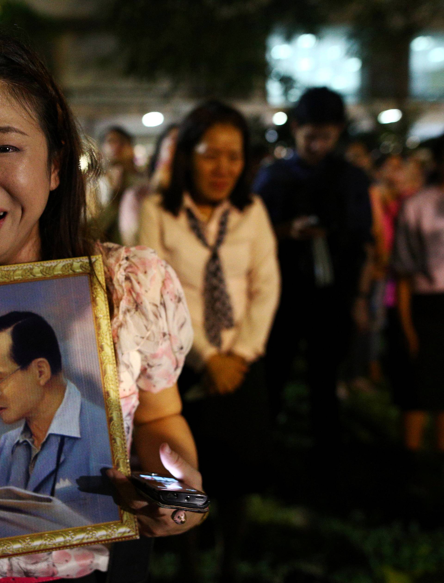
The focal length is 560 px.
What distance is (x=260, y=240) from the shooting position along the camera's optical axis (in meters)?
2.20

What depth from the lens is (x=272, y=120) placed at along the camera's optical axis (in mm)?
12586

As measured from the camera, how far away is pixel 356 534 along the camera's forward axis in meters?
2.41

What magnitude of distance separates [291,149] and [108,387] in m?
4.90

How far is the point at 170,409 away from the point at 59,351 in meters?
0.31

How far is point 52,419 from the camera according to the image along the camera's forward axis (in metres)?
0.83

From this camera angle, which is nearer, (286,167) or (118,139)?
(286,167)

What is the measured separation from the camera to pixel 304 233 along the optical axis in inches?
103

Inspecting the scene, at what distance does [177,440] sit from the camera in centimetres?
104

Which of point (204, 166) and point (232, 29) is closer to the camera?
point (204, 166)

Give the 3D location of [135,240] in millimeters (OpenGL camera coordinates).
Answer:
(-326, 194, -2100)

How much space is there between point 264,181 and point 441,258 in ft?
3.11

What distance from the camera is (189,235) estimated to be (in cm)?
203

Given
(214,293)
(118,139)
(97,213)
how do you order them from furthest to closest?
(118,139) > (214,293) > (97,213)

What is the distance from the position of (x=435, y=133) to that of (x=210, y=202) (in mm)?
14200

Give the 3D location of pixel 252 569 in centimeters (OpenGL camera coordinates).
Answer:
(12, -111, -222)

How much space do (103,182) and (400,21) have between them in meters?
11.2

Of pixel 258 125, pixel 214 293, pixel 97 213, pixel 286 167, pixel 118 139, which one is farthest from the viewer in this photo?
pixel 258 125

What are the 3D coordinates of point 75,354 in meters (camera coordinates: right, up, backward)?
(-0.22, -0.10, -0.85)

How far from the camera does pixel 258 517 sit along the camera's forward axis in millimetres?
2568

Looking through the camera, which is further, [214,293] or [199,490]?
[214,293]

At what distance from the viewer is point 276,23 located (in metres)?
7.70

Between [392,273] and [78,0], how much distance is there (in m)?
11.5
